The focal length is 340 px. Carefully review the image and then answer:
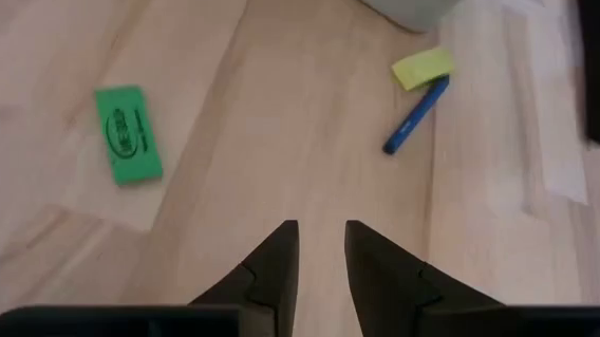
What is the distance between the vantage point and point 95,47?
166mm

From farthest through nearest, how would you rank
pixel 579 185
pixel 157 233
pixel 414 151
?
pixel 579 185
pixel 414 151
pixel 157 233

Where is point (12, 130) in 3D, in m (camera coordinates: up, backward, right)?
(0.016, -0.140, -0.121)

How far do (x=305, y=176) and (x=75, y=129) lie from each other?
0.357 feet

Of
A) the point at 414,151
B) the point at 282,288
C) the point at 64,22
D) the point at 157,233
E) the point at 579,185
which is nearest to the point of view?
the point at 282,288

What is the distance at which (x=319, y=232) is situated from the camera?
0.17 metres

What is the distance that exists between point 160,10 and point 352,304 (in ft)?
0.60

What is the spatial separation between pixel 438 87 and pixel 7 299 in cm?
25.1

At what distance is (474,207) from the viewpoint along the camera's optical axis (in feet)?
0.69

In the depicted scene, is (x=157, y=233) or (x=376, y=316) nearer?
(x=376, y=316)

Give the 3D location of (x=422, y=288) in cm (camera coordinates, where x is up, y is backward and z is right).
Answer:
(-2.3, -6.4, 2.3)

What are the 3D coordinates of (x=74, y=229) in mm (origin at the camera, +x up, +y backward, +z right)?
(-25, -135, -91)

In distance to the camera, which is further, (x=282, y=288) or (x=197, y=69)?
(x=197, y=69)

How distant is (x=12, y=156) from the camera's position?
0.449ft

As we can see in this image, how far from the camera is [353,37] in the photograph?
23.0cm

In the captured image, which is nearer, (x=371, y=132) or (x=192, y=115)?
(x=192, y=115)

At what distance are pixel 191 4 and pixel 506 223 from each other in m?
0.23

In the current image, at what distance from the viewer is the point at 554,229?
0.744 ft

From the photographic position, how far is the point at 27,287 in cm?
12.3

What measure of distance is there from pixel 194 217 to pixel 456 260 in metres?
0.14

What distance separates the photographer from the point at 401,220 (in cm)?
18.9

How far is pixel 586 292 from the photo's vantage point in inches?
8.52

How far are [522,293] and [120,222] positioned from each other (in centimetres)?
21.9
